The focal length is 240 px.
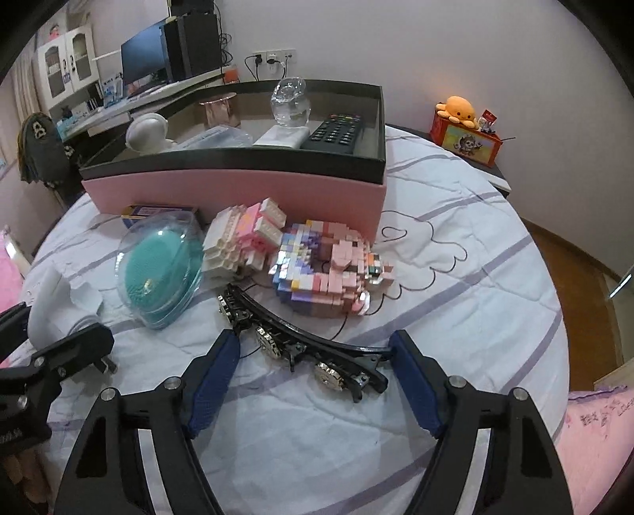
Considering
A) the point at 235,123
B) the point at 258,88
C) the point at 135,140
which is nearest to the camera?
the point at 135,140

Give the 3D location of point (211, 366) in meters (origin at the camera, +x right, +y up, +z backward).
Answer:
(-0.038, -0.036, -0.083)

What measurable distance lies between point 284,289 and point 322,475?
3.40 inches

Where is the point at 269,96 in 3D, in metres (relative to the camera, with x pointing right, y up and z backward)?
(-0.060, 0.246, -0.275)

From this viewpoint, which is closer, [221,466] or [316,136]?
[221,466]

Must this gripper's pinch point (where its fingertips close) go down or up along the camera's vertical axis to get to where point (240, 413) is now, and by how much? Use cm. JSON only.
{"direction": "down", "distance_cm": 2.7}

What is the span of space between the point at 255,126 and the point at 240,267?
0.235 metres

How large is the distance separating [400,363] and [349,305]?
0.119 ft

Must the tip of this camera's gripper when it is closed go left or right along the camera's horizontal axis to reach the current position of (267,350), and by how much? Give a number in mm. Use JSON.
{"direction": "left", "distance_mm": 22}

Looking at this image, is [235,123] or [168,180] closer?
[168,180]

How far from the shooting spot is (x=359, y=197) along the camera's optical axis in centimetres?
12.2

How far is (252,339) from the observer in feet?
0.379

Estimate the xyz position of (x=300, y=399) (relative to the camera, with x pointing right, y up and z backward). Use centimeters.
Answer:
(-0.5, -5.6, -9.7)

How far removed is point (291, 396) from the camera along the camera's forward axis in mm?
98

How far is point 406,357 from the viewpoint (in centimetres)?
9.1

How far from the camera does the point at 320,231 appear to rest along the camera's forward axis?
0.128 meters

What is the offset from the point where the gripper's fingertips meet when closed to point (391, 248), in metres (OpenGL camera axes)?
(0.049, 0.051, -0.019)

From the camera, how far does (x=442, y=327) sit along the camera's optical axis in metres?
0.115

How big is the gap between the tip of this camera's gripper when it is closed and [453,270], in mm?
96

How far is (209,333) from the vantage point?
117 millimetres

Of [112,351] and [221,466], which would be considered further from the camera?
[112,351]

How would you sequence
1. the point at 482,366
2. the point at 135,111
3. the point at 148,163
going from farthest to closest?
the point at 135,111, the point at 148,163, the point at 482,366

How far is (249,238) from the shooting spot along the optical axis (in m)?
0.117

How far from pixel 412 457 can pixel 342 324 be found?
0.075 m

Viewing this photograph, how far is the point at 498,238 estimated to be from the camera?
154mm

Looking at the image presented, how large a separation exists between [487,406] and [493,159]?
1.262 metres

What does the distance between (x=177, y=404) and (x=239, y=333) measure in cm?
5.5
